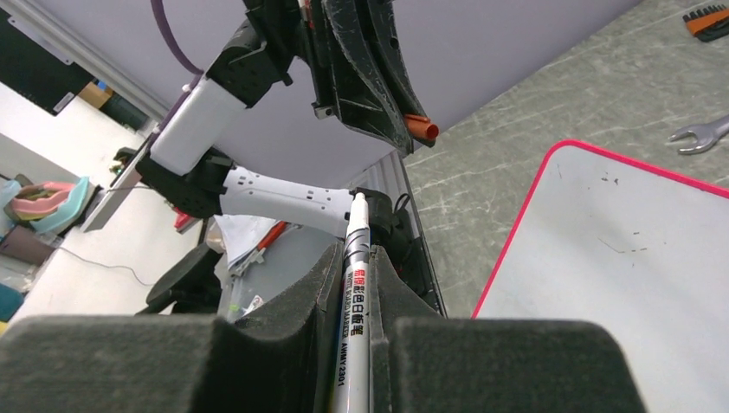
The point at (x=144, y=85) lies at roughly 72 centimetres from the camera.
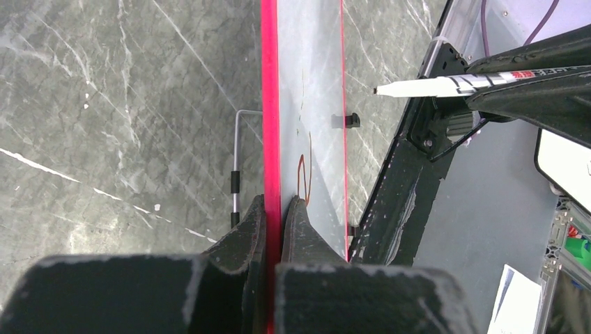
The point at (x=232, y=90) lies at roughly 36 centimetres from the camera.
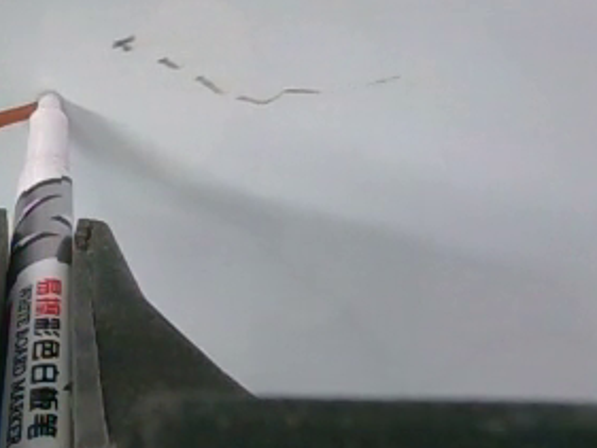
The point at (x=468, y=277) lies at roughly 23 centimetres from the camera.
